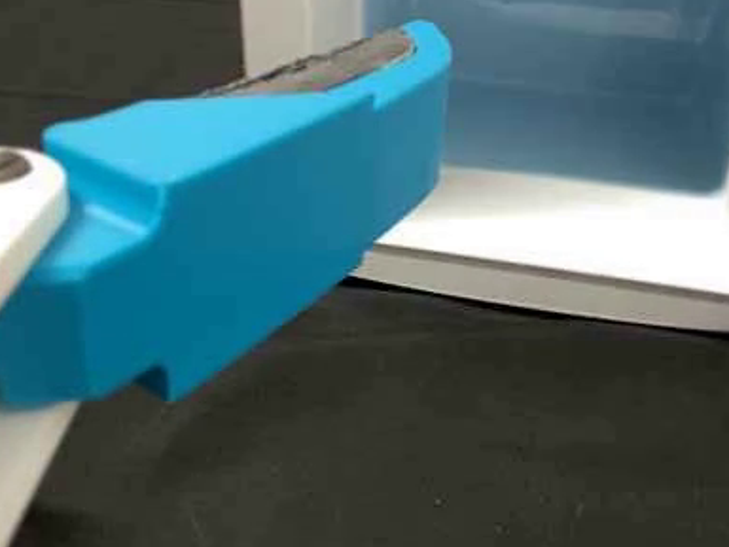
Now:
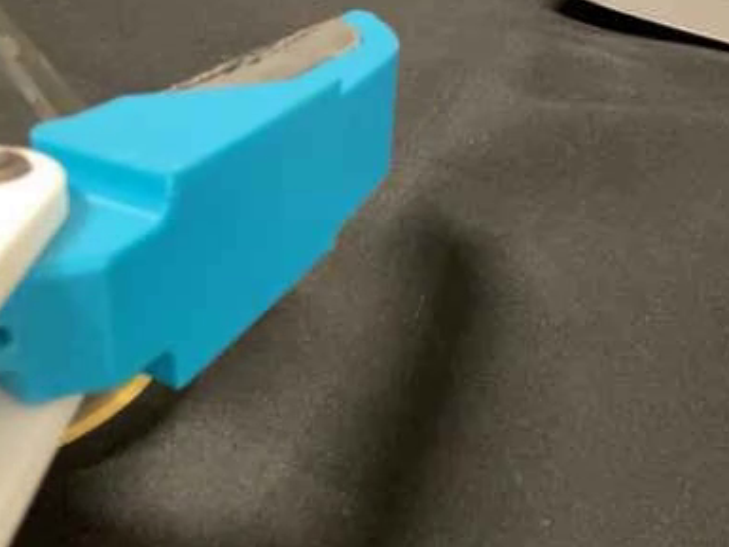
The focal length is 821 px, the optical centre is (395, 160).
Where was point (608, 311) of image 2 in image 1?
[317, 492]
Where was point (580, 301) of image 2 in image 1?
[298, 489]
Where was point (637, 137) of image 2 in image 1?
[344, 363]
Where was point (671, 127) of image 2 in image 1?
[368, 353]
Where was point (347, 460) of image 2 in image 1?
out of view
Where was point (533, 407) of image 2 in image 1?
out of view
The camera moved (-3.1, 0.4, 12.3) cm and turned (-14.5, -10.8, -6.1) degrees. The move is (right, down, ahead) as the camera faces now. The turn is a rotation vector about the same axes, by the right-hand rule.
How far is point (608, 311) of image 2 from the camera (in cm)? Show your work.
In image 1: (317, 492)
Lens distortion: small
Without the rotation = (317, 492) rotated by (14.5, 10.8, 6.1) degrees = (451, 266)
Parallax in x = 451 − 608 = -157 px
Pixels from centre = 451 − 395 = 56 px
Depth = (focal length × move right − pixels from centre × move ahead) ÷ parallax = (821 × (-3.1) − 56 × 12.3) ÷ (-157) = (-2545.1 − 688.8) ÷ (-157) = -3233.9 ÷ (-157) = 20.6 cm
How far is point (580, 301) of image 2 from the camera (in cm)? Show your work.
In image 1: (298, 489)
Lens distortion: small
Without the rotation = (298, 489) rotated by (14.5, 10.8, 6.1) degrees = (434, 261)
Parallax in x = 434 − 580 = -146 px
Pixels from centre = 434 − 395 = 39 px
Depth = (focal length × move right − pixels from centre × move ahead) ÷ parallax = (821 × (-3.1) − 39 × 12.3) ÷ (-146) = (-2545.1 − 479.7) ÷ (-146) = -3024.8 ÷ (-146) = 20.7 cm
